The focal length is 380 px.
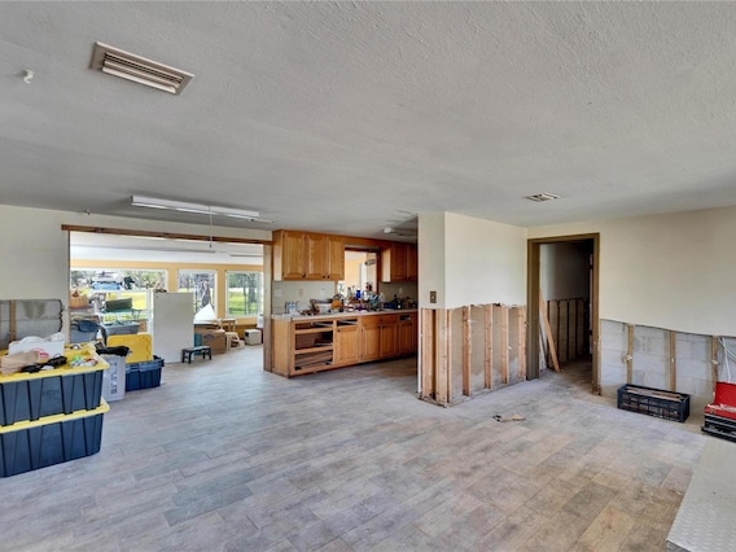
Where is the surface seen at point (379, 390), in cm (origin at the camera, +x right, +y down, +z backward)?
(16, 154, -505)

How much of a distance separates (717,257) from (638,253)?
75cm

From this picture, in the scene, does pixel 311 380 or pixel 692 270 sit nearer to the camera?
pixel 692 270

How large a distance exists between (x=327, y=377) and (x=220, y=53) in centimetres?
500

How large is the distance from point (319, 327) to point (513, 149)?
4.55 m

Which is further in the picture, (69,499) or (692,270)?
(692,270)

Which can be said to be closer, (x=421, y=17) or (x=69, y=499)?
(x=421, y=17)

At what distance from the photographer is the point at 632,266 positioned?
4615 millimetres

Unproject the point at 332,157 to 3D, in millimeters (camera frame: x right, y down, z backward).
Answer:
(-232, -787, -2519)

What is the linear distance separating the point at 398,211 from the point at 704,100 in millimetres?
3089

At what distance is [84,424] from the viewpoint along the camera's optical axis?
3.24 meters

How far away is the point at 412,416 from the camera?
405 centimetres

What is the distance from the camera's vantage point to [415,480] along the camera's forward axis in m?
2.76

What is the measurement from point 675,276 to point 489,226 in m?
2.22

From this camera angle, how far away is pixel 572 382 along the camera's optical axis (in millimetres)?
5340

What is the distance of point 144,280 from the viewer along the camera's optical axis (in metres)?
10.8

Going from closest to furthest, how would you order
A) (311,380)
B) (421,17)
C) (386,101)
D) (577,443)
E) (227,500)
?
(421,17) < (386,101) < (227,500) < (577,443) < (311,380)

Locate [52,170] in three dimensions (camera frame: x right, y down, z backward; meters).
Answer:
(-2.34, -0.78, -2.90)

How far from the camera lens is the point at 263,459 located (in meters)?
3.13

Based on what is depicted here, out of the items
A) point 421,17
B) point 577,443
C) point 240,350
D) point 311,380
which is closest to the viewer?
point 421,17

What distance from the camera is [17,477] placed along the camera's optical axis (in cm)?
293

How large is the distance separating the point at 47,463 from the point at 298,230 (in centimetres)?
409

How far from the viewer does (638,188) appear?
3.20m
